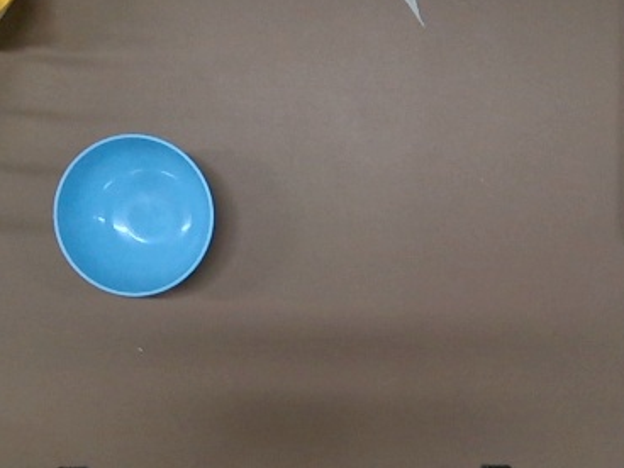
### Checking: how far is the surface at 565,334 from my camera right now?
58.1 cm.

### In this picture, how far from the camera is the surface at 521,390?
The camera is 58.6 cm from the surface at 521,390.

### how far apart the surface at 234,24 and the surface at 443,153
Roughly 21.8 cm.

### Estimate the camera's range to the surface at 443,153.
Approximately 58.0 cm.

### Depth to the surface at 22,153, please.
Maybe 60.2 cm.

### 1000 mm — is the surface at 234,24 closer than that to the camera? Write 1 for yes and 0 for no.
1

